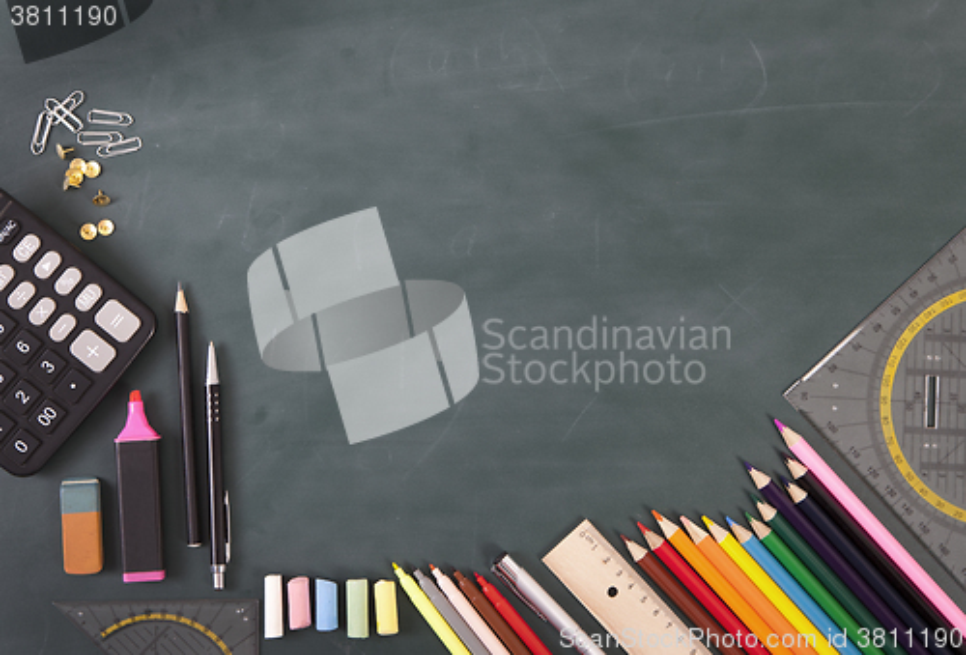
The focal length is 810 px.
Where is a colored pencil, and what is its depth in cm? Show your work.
Position in the image: (866, 545)
Opposite edges: (785, 458), (965, 652)
Span in the image = √((965 - 785)² + (652 - 458)²) = 265 px
Actual span ≈ 15.4 cm
Depth = focal length · actual span / span in the image = 810 · 15.4 / 265 = 47.1 cm
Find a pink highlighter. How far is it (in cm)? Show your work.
Position in the image: (140, 495)
Opposite edges: (134, 391), (143, 580)
Span in the image = √((143 - 134)² + (580 - 391)²) = 189 px
Actual span ≈ 11.0 cm
Depth = focal length · actual span / span in the image = 810 · 11.0 / 189 = 47.1 cm
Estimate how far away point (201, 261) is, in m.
0.488
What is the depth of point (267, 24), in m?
0.492
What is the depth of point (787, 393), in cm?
48.7
